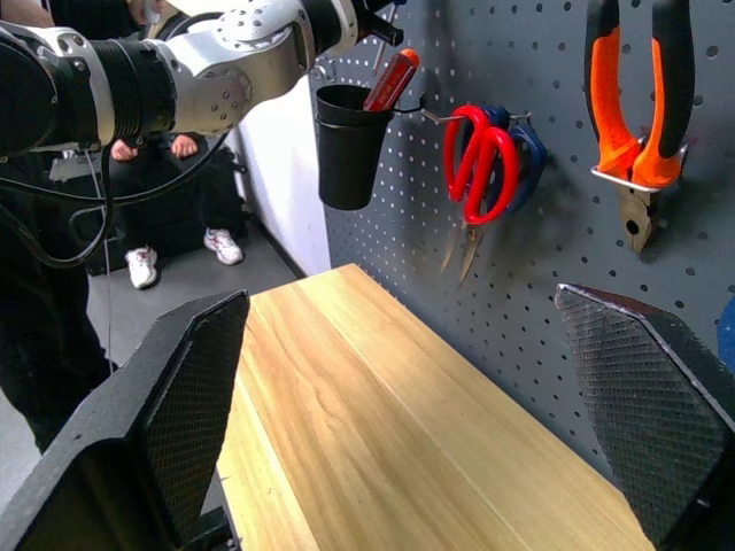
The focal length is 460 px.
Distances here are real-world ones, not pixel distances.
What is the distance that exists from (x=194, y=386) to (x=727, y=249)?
29.3 centimetres

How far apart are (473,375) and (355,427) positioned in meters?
0.148

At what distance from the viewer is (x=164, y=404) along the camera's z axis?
62 mm

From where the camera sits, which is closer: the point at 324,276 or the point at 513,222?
the point at 513,222

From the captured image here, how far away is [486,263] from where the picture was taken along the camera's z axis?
1.480ft

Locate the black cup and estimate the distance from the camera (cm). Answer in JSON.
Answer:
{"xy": [347, 145], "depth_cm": 44.1}

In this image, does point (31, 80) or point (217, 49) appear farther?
point (217, 49)

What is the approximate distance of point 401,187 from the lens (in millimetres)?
558

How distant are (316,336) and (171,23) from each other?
379 millimetres

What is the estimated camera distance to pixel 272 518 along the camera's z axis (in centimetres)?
37.9

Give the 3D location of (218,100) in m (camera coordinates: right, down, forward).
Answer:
(-0.098, -0.118, 0.309)

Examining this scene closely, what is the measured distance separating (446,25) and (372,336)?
357 mm

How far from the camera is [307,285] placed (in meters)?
0.700

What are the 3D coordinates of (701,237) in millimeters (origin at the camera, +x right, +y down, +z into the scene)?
(198, -20, 260)

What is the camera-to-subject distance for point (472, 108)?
12.88 inches

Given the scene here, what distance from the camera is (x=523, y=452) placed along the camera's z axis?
0.416m

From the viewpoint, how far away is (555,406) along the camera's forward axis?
1.403ft

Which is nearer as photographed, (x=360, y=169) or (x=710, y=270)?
(x=710, y=270)
